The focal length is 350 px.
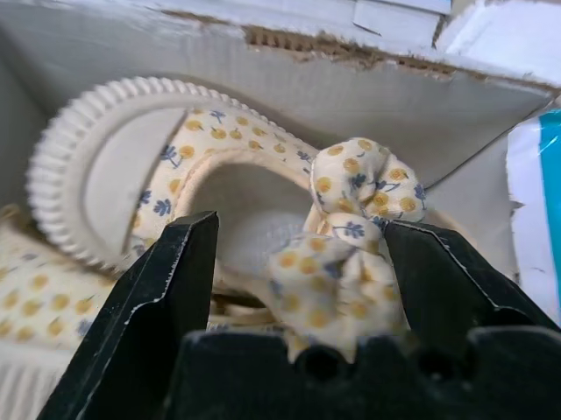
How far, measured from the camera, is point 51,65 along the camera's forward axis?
0.404 feet

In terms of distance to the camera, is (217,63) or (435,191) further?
(435,191)

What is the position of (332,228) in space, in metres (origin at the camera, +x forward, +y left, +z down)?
(0.101, -0.016, 0.006)

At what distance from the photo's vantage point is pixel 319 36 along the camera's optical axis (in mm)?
110

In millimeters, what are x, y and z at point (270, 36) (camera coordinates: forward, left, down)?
(110, 2, -56)

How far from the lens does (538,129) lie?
0.115 metres

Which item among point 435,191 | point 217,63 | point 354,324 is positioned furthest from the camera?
point 435,191

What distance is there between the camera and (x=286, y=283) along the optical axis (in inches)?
3.57

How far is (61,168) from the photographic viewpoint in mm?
102

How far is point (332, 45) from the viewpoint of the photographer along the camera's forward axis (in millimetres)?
110

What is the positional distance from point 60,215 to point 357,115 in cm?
10.9

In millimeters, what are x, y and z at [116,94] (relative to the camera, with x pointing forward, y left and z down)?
(111, 52, -38)

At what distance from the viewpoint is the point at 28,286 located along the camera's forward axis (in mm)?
104

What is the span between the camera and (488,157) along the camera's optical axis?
133 millimetres

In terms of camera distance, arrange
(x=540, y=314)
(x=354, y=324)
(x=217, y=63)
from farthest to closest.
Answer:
(x=217, y=63) → (x=354, y=324) → (x=540, y=314)

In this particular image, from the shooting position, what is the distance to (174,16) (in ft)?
0.343

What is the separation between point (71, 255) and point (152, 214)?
29mm

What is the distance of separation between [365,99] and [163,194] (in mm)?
80

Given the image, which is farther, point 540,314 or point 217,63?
point 217,63

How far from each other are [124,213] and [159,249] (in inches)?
1.64

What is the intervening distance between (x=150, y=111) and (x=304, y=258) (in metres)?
0.071

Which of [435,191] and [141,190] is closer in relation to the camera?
[141,190]

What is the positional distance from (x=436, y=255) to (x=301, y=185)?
0.056m
